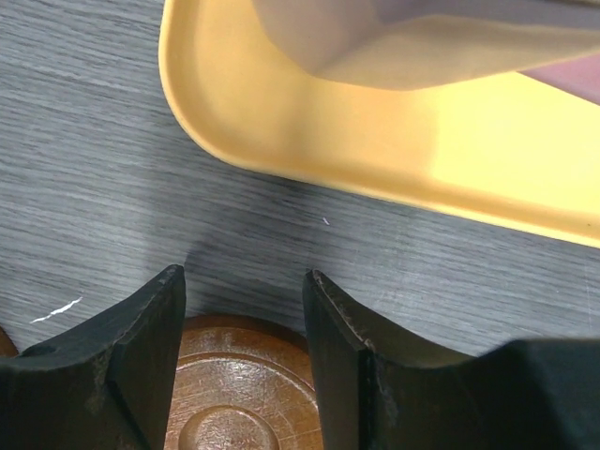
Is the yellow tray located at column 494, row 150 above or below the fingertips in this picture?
Above
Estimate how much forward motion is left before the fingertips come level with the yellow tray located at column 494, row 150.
0.024 meters
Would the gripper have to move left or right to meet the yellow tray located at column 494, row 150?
Right
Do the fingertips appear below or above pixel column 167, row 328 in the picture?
Above
